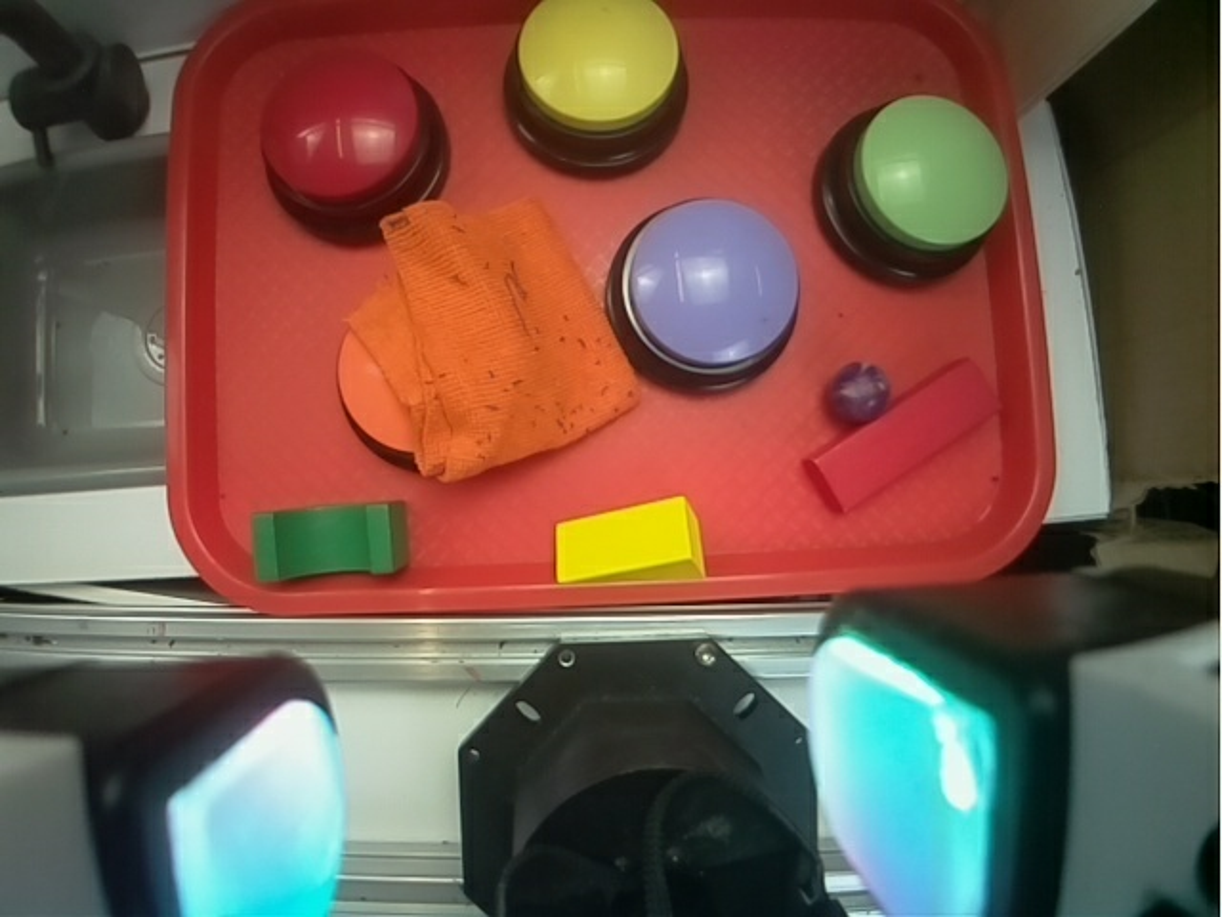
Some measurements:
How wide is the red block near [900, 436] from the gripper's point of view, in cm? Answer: approximately 2.8 cm
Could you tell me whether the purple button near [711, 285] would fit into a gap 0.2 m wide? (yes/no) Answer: yes
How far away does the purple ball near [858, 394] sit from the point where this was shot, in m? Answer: approximately 0.267 m
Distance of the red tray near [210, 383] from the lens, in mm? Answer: approximately 293 mm
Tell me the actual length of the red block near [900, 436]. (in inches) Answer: approximately 3.7 in
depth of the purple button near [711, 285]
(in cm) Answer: approximately 25.5 cm
